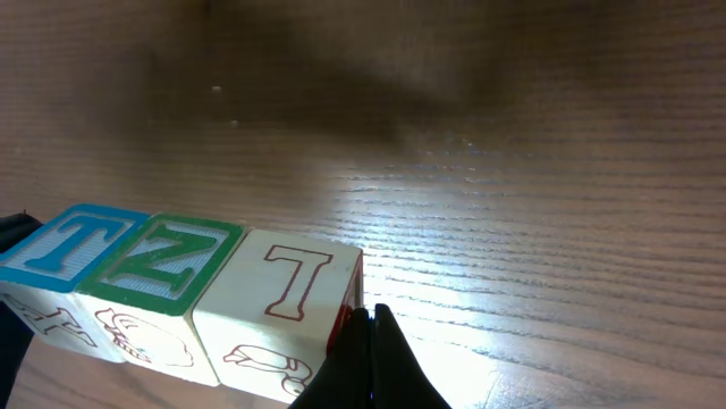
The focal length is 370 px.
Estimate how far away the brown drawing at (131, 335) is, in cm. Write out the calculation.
Real size ≈ 2.4 cm
Edge pixels: (97, 319), (192, 364)
Apparent size = sqrt((192 - 97)^2 + (364 - 319)^2) = 105 px
Depth = focal length * real size / apparent size = 370 * 2.4 / 105 = 8.5 cm
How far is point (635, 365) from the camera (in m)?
0.148
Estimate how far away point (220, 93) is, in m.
0.170
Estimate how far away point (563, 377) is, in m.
0.157
